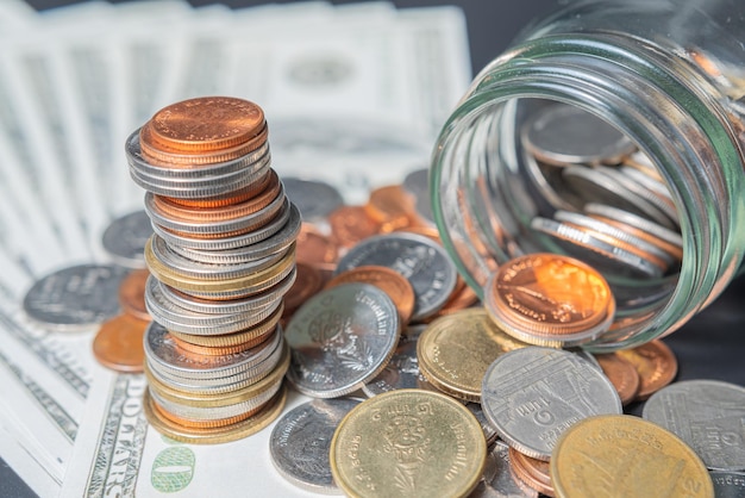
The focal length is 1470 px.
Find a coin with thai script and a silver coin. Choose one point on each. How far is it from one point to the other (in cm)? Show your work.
Coin with thai script: at (543, 397), depth ≈ 22.1 cm
Silver coin: at (235, 240), depth ≈ 21.2 cm
Offset across the image ≈ 5.1 cm
Depth offset = 22.1 − 21.2 = 0.9 cm
Distance = √(offset across the image² + depth offset²) = √(5.1² + 0.9²) = 5.2 cm
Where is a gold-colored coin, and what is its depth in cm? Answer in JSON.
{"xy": [221, 397], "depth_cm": 22.4}
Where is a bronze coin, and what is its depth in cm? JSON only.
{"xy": [220, 210], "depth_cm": 21.0}
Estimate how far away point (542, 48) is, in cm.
22.3
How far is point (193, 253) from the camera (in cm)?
21.3
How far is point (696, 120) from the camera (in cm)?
21.6
